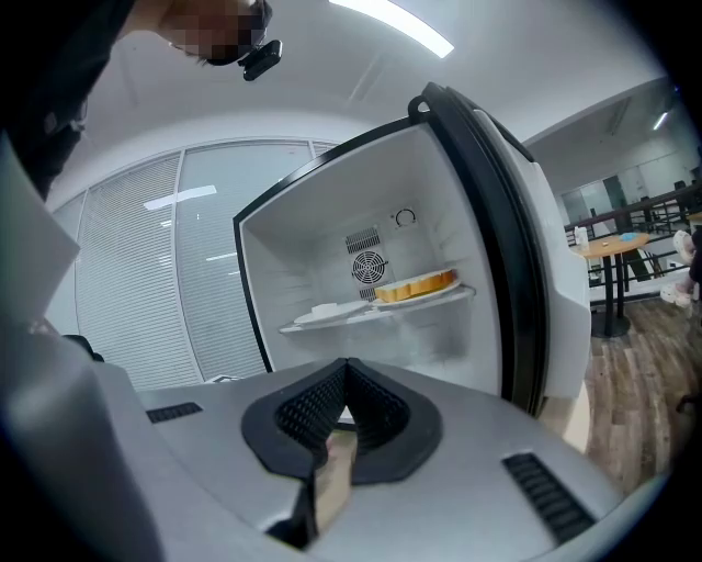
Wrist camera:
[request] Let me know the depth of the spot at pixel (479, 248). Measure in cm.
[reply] 15.9 cm
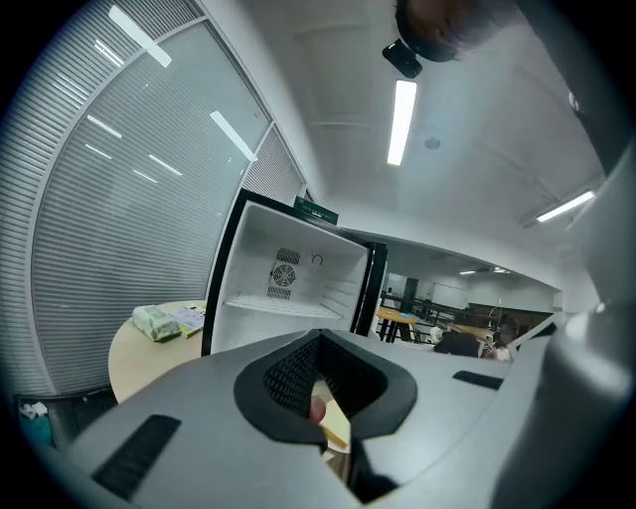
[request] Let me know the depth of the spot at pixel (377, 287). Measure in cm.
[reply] 43.8 cm
